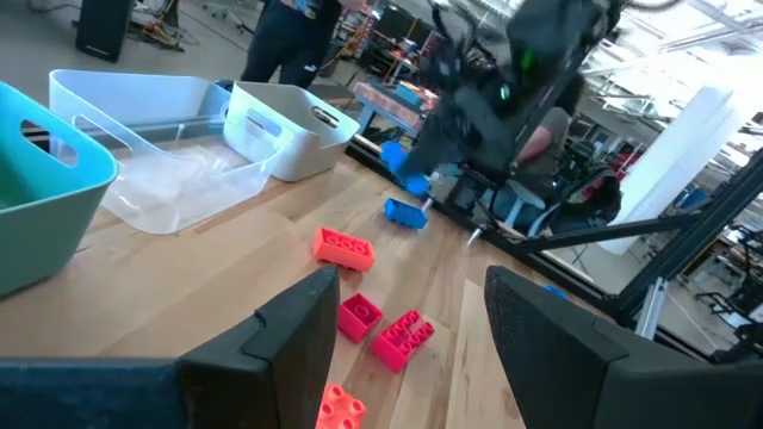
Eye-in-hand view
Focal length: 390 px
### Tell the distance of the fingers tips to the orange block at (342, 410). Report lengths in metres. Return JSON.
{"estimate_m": 0.174}

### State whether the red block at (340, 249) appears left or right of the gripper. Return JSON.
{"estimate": "left"}

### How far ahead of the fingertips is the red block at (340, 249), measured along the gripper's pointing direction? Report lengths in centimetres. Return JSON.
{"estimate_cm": 27.5}

